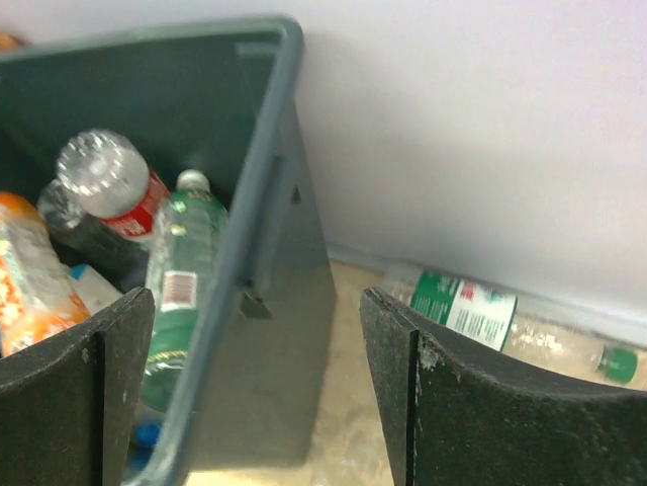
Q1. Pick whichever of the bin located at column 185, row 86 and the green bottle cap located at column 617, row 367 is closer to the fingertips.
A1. the bin

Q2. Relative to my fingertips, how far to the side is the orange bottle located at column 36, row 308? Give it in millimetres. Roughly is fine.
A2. 149 mm left

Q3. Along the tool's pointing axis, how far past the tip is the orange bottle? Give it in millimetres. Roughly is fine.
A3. roughly 71 mm

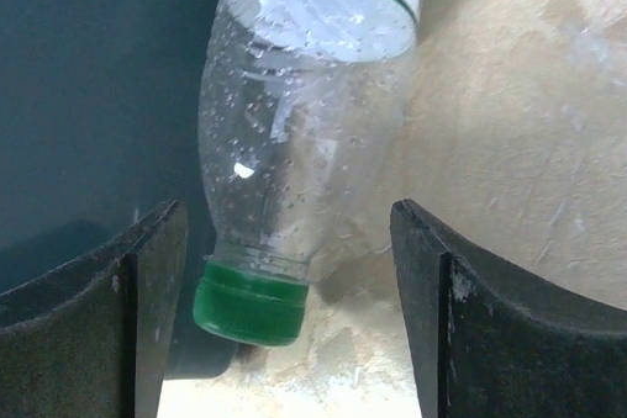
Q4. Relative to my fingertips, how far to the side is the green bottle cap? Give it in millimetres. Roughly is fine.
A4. 10 mm left

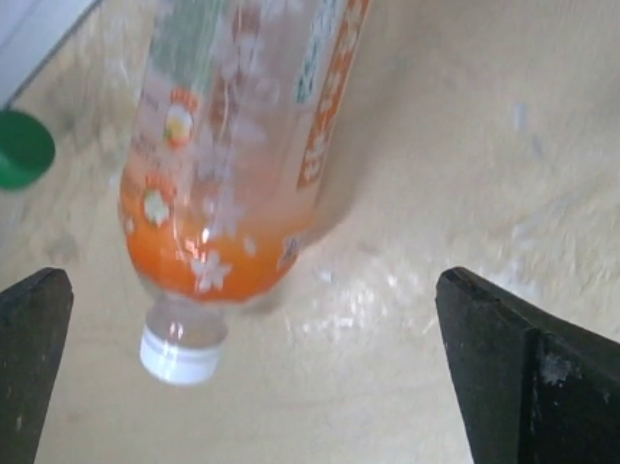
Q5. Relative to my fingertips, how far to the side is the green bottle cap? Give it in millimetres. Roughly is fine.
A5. 95 mm left

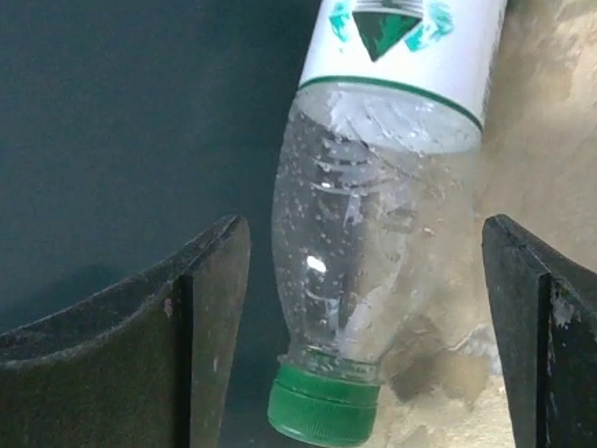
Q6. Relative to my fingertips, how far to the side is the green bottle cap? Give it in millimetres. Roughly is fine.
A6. 12 mm left

